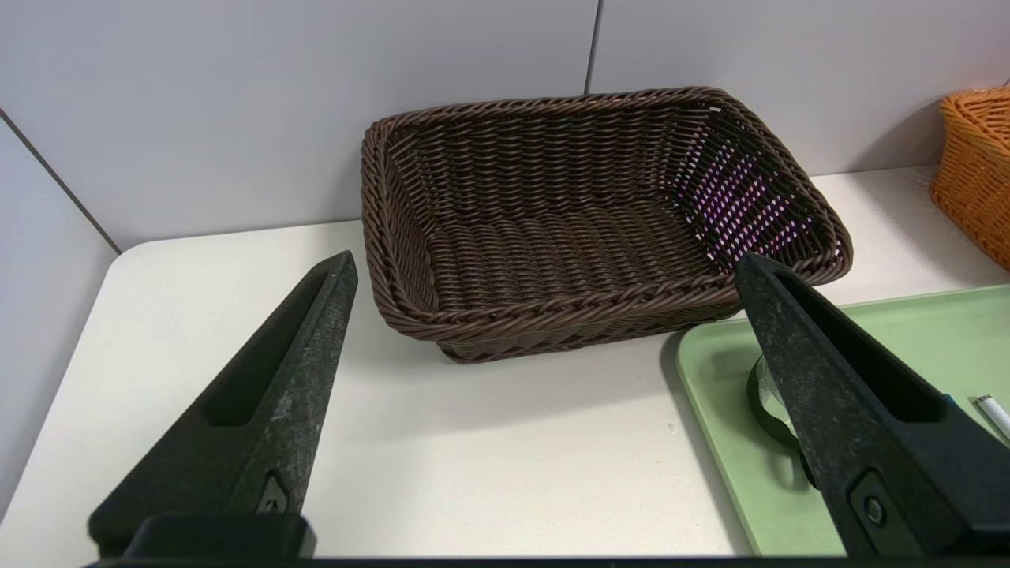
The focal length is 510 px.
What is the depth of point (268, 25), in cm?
32.2
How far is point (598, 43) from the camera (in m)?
0.37
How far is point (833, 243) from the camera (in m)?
0.31
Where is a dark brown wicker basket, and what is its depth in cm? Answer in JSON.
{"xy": [600, 219], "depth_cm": 45.0}
